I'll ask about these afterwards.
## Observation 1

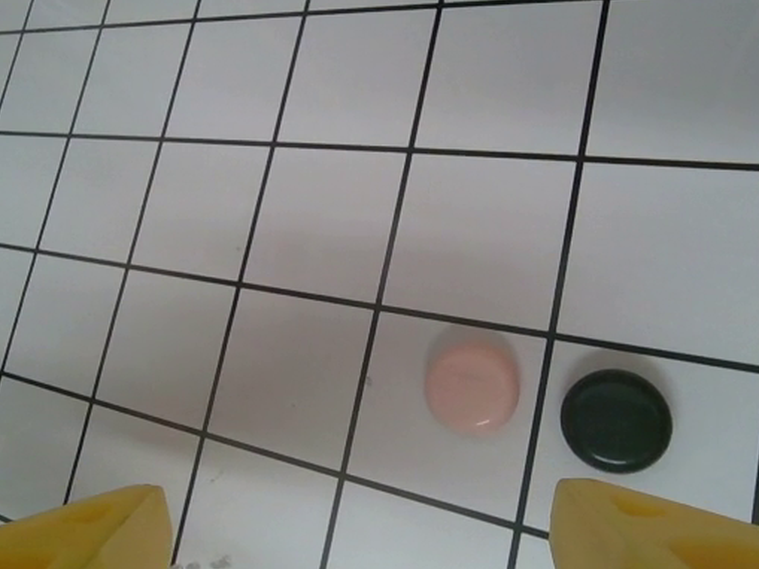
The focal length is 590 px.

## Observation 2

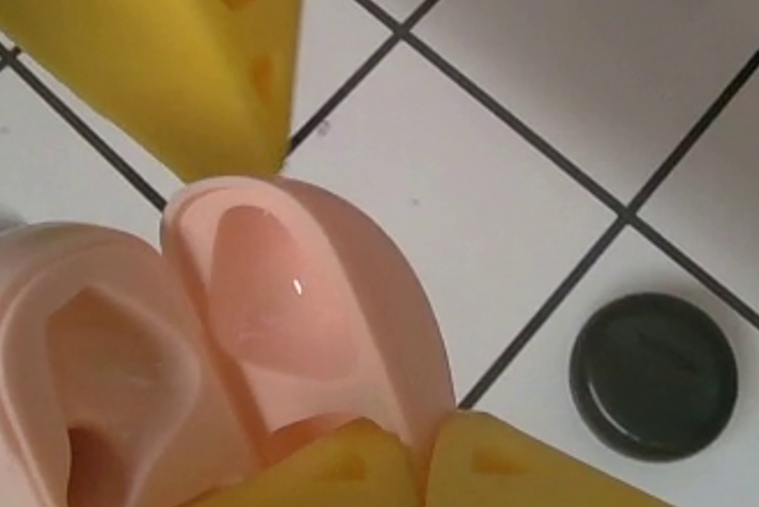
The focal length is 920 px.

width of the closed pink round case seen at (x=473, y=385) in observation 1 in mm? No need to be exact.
47
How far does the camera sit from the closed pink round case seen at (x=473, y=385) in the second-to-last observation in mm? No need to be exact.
303
